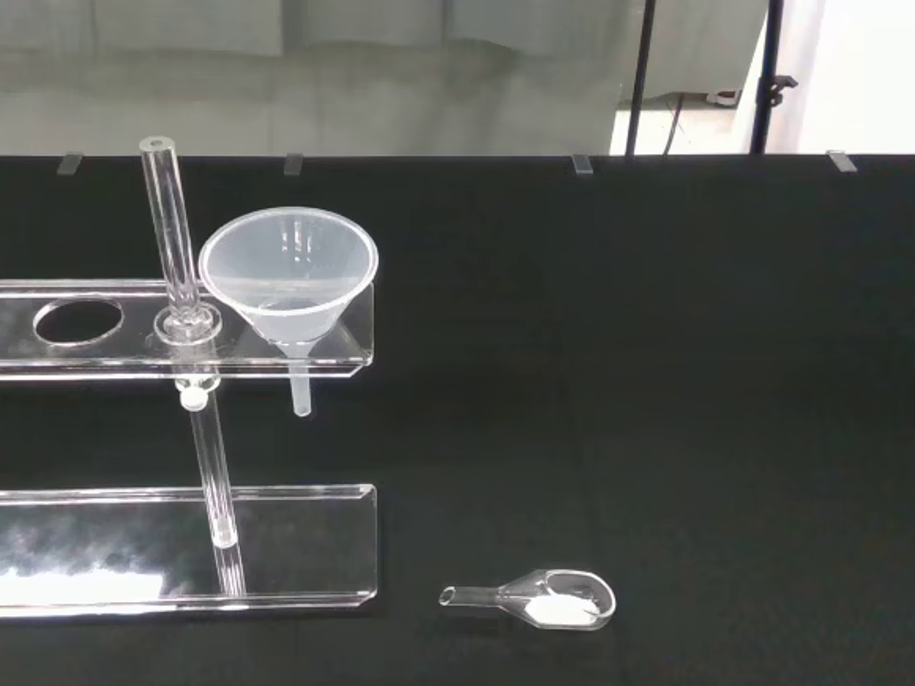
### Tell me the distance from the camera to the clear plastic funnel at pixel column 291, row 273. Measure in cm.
51.8

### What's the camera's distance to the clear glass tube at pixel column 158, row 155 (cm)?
45.5

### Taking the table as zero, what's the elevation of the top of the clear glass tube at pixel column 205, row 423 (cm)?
11.6

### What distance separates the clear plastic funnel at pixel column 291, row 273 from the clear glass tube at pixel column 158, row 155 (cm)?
9.6

